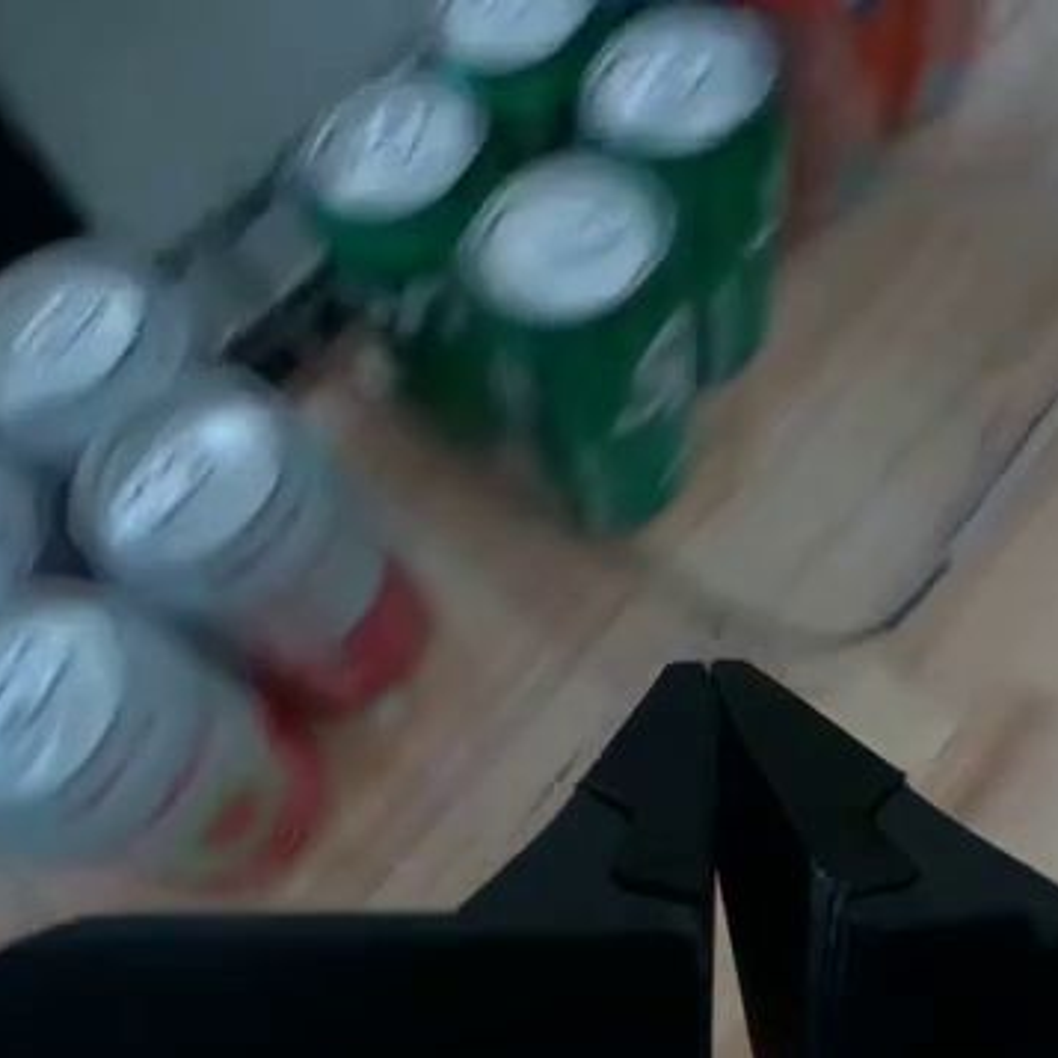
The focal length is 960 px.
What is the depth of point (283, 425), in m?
0.251
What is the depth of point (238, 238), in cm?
42.8
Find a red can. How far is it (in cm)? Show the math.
Location: (217, 517)
Edges: (191, 622), (340, 473)
Size in pixels = √((340 − 191)² + (622 − 473)²) = 211 px
Actual size ≈ 5.4 cm
Distance = focal length × actual size / size in pixels = 960 × 5.4 / 211 = 24.6 cm
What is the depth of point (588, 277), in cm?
25.8
